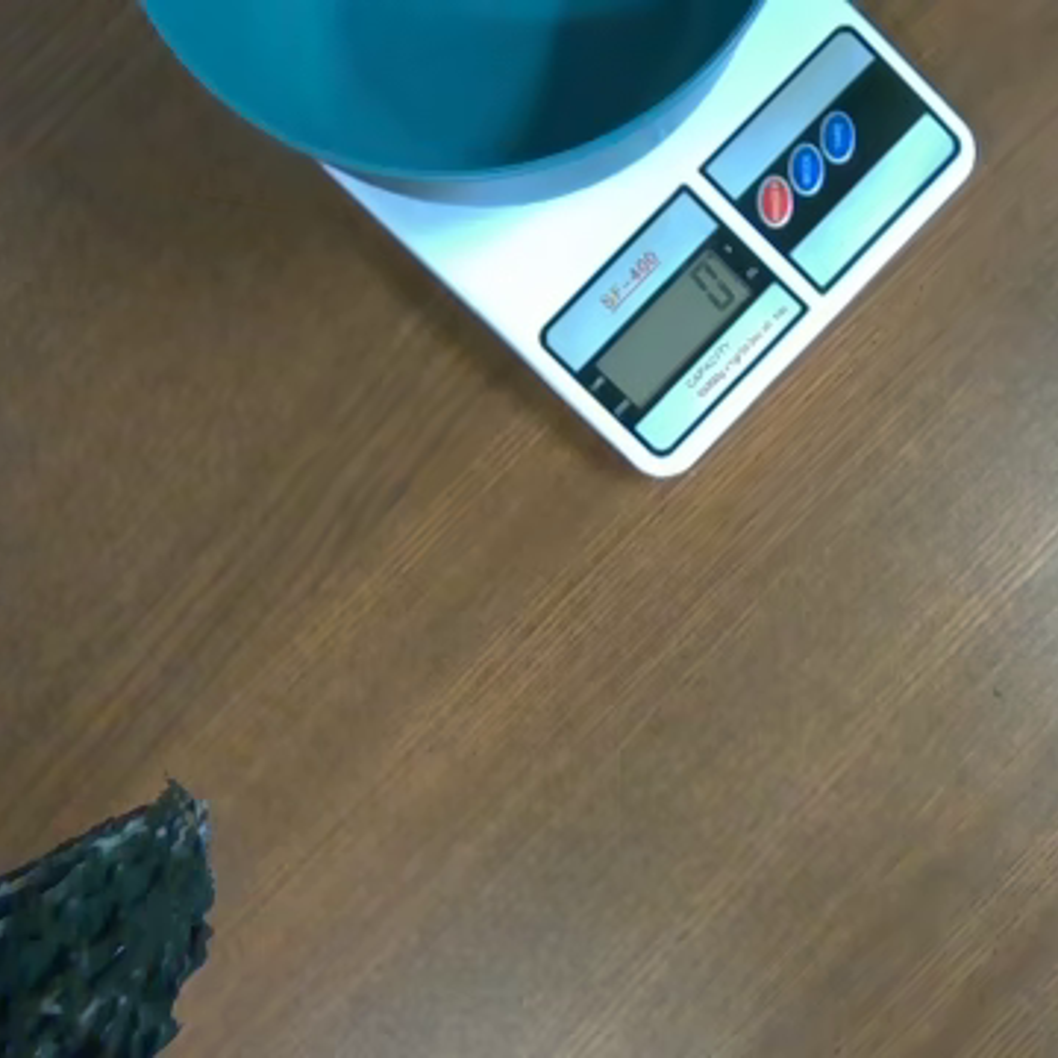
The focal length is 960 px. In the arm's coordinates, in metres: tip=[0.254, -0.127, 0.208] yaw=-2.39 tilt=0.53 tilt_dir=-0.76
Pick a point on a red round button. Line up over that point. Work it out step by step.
Red round button: at (777, 195)
Where the gripper would land: (683, 685)
Offset right in the picture ~ 0.029 m
Offset up in the picture ~ 0.155 m
Picture right, in the arm's axes = (cos(yaw), sin(yaw)) = (cos(-2.39), sin(-2.39)) = (-0.731, -0.683)
Picture up, in the arm's axes = (-sin(yaw), cos(yaw)) = (0.683, -0.731)
Move = offset right * picture right + offset up * picture up = 0.029 * (-0.731, -0.683) + 0.155 * (0.683, -0.731) = (0.085, -0.133) m
Target = tip + move = (0.254, -0.127) + (0.085, -0.133) = (0.339, -0.260) m
Distance to move = sqrt(0.085**2 + (-0.133)**2) = 0.158 m
Lined up already (within 0.02 m)? 0.158 >= 0.02, so no
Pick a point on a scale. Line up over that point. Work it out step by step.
Scale: at (659, 280)
Where the gripper would land: (683, 685)
Offset right in the picture ~ -0.009 m
Offset up in the picture ~ 0.127 m
Picture right, in the arm's axes = (cos(yaw), sin(yaw)) = (cos(-2.39), sin(-2.39)) = (-0.731, -0.683)
Picture up, in the arm's axes = (-sin(yaw), cos(yaw)) = (0.683, -0.731)
Move = offset right * picture right + offset up * picture up = -0.009 * (-0.731, -0.683) + 0.127 * (0.683, -0.731) = (0.093, -0.087) m
Target = tip + move = (0.254, -0.127) + (0.093, -0.087) = (0.347, -0.214) m
Distance to move = sqrt(0.093**2 + (-0.087)**2) = 0.127 m
Lined up already (within 0.02 m)? 0.127 >= 0.02, so no
